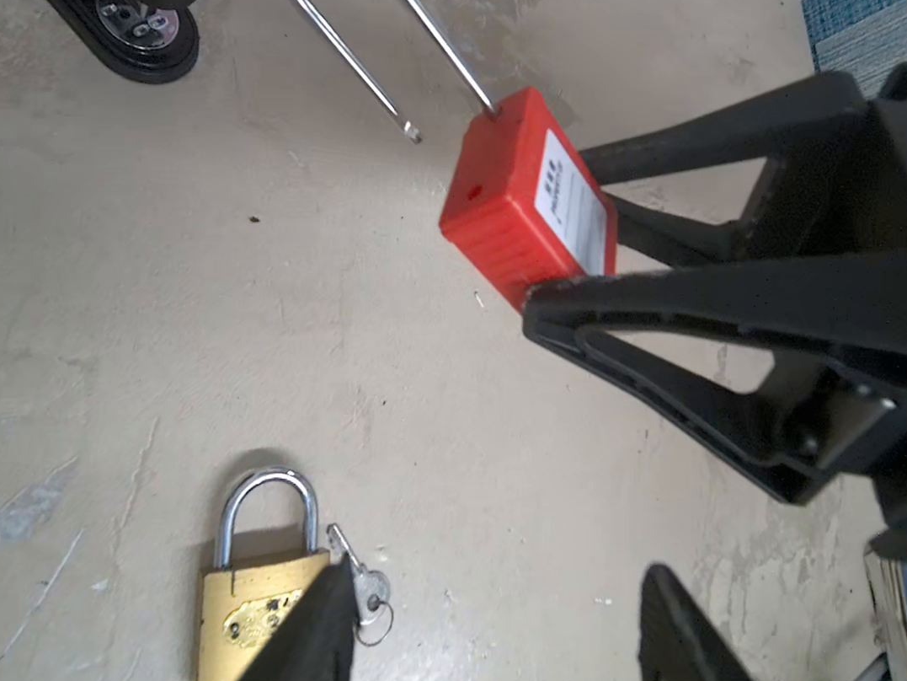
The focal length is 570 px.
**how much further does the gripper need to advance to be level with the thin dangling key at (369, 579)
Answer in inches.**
Around 4.3 in to go.

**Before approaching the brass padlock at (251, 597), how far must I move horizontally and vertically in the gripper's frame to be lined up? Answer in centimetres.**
The alignment correction needed for the brass padlock at (251, 597) in the gripper frame is 8.9 cm to the left and 10.6 cm down.

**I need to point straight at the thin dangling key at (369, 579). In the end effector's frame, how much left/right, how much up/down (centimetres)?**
It's 5.5 cm to the left and 13.8 cm down.

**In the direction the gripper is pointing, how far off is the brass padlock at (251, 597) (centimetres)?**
I'd say 7.8 cm.

